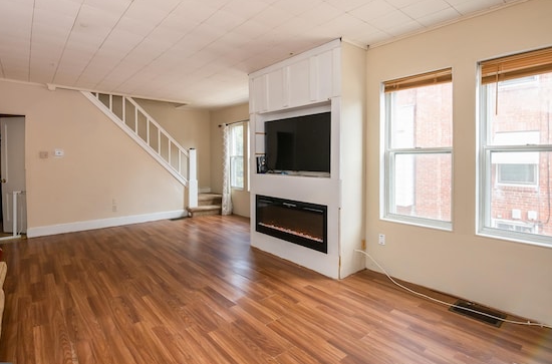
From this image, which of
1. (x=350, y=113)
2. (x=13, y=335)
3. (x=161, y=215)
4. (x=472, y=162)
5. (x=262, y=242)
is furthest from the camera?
(x=161, y=215)

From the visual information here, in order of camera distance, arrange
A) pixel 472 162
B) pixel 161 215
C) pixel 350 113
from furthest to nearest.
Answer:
pixel 161 215 > pixel 350 113 > pixel 472 162

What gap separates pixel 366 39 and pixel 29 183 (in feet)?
19.2

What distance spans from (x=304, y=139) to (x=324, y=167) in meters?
0.51

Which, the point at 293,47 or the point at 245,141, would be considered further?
the point at 245,141

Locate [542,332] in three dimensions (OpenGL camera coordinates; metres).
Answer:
(2.11, -1.19, -2.47)

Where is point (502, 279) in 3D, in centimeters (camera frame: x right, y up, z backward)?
(202, -86, -276)

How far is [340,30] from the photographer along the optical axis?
310cm

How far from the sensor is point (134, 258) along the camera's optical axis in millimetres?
4098

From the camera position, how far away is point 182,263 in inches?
154

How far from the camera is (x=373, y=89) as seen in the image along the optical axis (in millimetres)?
3563

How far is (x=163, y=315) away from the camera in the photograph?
2.62 meters

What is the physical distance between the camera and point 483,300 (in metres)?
2.86

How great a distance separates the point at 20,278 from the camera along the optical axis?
3344 millimetres

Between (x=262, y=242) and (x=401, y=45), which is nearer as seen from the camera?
(x=401, y=45)

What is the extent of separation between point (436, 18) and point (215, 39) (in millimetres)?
2252

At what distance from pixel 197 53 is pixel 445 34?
2771mm

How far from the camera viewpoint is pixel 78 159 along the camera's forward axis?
18.0 feet

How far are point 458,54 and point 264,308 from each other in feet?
10.0

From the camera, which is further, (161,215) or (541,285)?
(161,215)

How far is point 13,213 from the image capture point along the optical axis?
16.5ft

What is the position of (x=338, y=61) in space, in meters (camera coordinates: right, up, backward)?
(0.70, 1.35, -3.30)

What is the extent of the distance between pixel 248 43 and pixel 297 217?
2.21m
